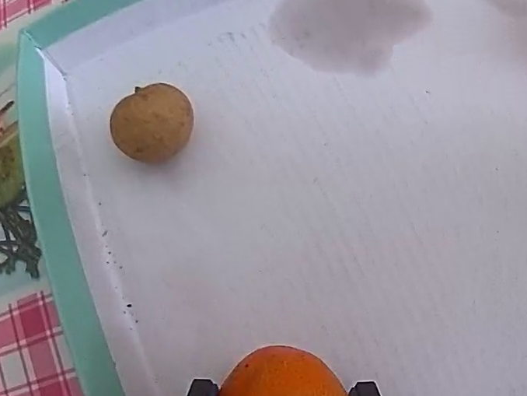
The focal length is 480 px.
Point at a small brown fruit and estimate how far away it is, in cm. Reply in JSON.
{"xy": [151, 121], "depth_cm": 12.9}
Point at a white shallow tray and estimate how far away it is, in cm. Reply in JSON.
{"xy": [406, 192], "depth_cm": 14.2}
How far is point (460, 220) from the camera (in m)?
0.140
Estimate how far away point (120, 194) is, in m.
0.148
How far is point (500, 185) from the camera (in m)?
0.141
